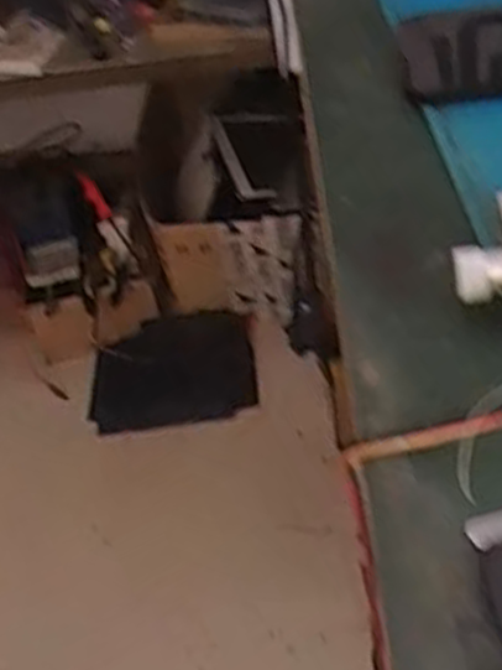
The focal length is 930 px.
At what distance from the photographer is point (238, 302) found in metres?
1.335

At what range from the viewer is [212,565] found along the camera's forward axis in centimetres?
117.3

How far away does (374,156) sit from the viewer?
0.447 m

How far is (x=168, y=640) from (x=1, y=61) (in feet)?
2.175

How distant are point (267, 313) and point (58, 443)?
12.99 inches

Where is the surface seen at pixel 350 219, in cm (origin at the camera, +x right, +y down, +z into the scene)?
(4.6, -5.3, 42.8)

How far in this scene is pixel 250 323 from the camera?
1355 millimetres

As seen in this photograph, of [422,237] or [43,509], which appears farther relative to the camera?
[43,509]

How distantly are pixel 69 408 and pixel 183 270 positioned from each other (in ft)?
0.791

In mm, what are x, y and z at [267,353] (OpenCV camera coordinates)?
(25, 24, 1323)

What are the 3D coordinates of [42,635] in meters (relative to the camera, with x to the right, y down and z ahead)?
(-0.234, 0.338, 1.144)

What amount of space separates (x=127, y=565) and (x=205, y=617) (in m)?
0.120

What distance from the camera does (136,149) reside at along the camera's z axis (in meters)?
1.499

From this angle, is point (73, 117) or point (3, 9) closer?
point (3, 9)

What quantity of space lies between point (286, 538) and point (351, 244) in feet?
2.647

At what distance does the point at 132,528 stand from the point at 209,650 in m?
0.186

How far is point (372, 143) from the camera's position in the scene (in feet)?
1.479

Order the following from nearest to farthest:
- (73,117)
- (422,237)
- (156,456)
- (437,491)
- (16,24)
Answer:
(437,491)
(422,237)
(16,24)
(156,456)
(73,117)

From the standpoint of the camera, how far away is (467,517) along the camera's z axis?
324 mm

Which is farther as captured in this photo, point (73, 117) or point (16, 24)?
point (73, 117)

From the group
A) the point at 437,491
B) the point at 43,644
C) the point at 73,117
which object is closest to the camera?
the point at 437,491

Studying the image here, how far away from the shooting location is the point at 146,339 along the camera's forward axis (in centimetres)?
135.0

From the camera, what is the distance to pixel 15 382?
1342 millimetres
